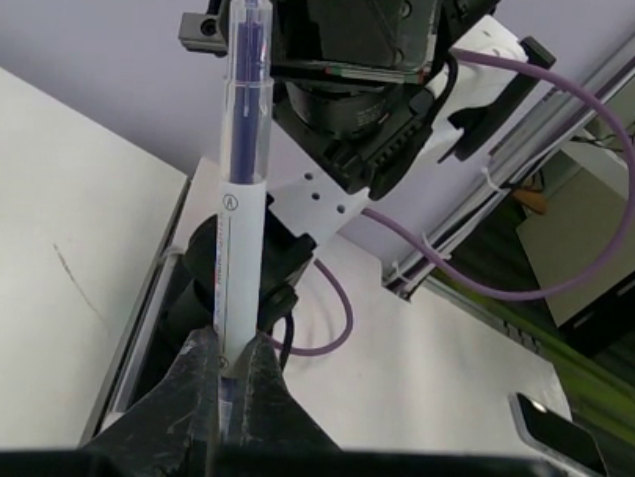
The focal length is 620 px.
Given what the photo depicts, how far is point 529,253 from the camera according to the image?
382.8cm

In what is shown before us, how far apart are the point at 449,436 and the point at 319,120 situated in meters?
0.481

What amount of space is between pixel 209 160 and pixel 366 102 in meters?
0.496

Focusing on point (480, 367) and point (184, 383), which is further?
point (480, 367)

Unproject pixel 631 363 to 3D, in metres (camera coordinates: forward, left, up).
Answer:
(3.769, -1.853, -0.745)

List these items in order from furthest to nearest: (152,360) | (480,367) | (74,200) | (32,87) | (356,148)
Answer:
1. (480,367)
2. (32,87)
3. (74,200)
4. (152,360)
5. (356,148)

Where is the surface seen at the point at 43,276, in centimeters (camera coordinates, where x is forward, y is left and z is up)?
(48.3, 22.4, -3.1)

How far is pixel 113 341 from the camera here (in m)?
0.480

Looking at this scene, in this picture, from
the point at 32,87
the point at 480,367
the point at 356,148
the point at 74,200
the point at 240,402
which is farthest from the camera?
the point at 480,367

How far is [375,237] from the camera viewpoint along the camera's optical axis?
82.1 cm

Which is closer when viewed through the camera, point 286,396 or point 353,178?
point 286,396

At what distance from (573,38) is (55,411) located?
1.998ft

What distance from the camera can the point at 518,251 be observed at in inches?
150.44

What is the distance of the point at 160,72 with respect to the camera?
0.691 metres

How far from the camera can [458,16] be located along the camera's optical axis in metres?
0.281

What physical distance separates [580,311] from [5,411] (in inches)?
139.87

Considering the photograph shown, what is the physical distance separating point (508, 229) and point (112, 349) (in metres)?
3.791

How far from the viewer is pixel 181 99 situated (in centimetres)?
70.9

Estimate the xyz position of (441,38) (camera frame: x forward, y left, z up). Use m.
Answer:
(0.287, -0.054, 0.089)

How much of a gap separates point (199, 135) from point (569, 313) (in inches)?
129.45

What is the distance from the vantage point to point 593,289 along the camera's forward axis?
351.2cm

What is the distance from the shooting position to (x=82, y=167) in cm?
61.4

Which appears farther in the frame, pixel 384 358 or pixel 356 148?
pixel 384 358
